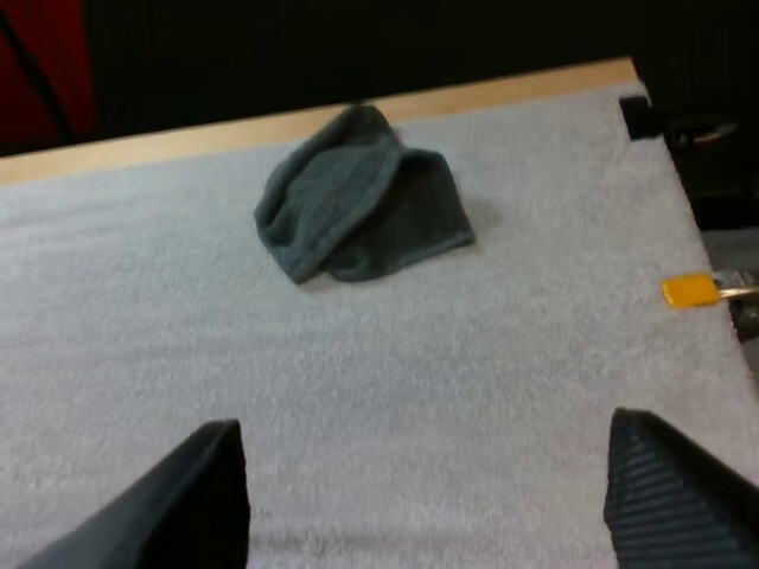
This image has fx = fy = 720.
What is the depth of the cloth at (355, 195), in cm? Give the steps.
True size ≈ 17.2 cm
Edges: (259, 231), (445, 162)
Apparent size = √((445 − 259)² + (231 − 162)²) = 198 px
Depth = focal length × true size ÷ apparent size = 720 × 17.2 ÷ 198 = 62.5 cm
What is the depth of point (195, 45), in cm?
118.2
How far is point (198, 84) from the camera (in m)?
1.223
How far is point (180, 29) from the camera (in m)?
1.174
